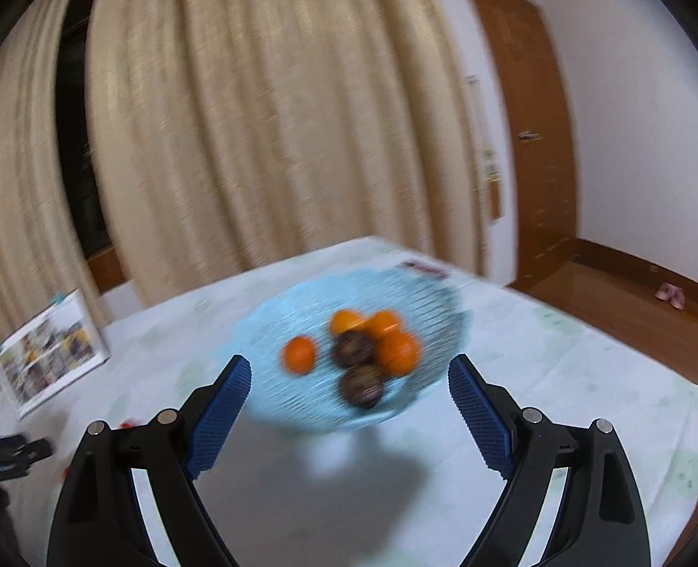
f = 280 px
- At which pixel can you see the basket, and how far away, in centimetres?
- x=277, y=318, 30.5 cm
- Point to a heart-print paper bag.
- I don't see the heart-print paper bag anywhere in the frame.
- I need to know if pixel x=483, y=483 is closer than 7 cm to the camera. Yes or no?
- no
